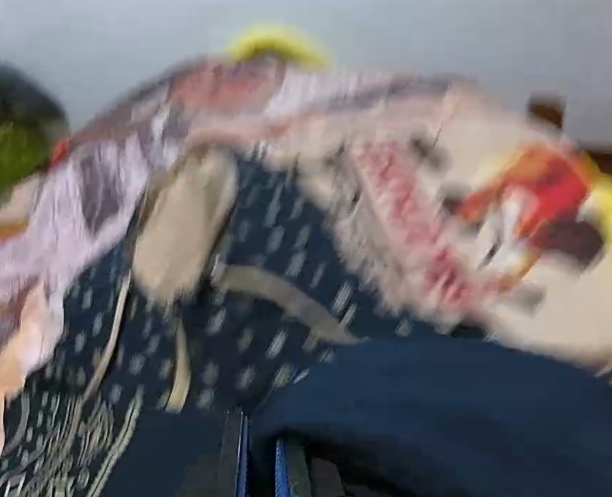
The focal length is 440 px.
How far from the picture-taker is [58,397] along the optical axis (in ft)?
1.051

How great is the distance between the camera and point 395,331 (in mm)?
249

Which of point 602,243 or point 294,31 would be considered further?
point 294,31

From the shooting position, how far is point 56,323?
0.384 m

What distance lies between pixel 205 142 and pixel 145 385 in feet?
1.220

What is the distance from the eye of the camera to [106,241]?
0.512 meters

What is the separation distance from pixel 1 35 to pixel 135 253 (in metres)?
1.634

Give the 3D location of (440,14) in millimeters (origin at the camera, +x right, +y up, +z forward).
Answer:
(431, 737, 1171)

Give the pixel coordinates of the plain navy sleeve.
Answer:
[500, 420]

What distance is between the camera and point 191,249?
0.316 metres

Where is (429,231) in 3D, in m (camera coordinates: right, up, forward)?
(0.101, 0.015, 0.345)

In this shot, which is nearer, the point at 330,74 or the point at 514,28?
the point at 330,74

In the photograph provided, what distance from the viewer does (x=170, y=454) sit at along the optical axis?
0.806 ft

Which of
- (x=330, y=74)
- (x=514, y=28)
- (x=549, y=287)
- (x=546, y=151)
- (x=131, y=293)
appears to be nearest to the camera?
(x=549, y=287)

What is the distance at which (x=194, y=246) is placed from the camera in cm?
31.4

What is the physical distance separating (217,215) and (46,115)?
5.242ft

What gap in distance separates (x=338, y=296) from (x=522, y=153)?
0.888ft

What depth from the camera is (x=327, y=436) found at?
0.326ft
